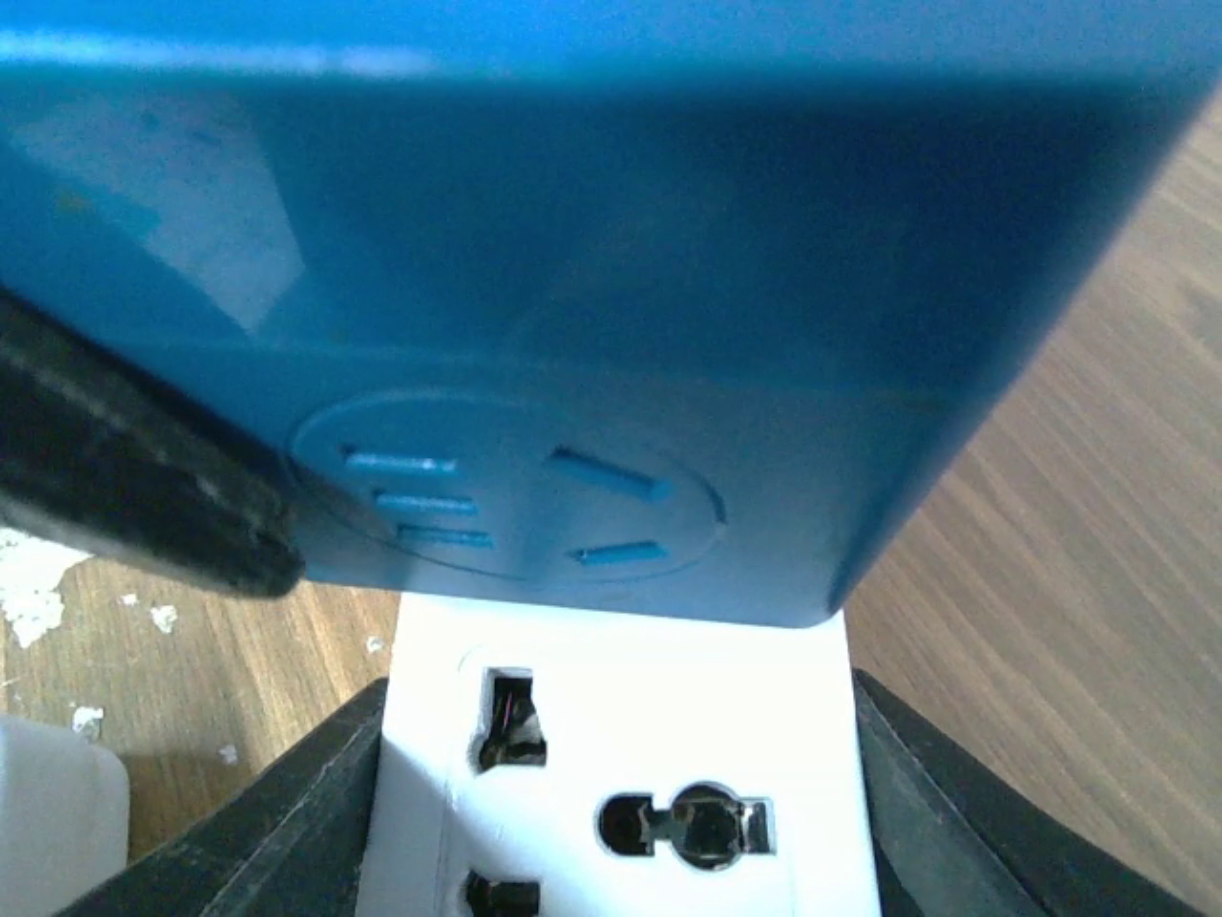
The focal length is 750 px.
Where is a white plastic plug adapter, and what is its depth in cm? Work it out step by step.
Pixel: (631, 767)
Endpoints: (380, 754), (858, 754)
Apparent span = 858 - 380 = 478 px
True span ≈ 5.0 cm
Distance from the camera = focal length · true span / apparent span = 750 · 5.0 / 478 = 7.8 cm
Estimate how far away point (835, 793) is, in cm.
7.6
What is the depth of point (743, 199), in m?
0.034
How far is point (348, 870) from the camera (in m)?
0.071
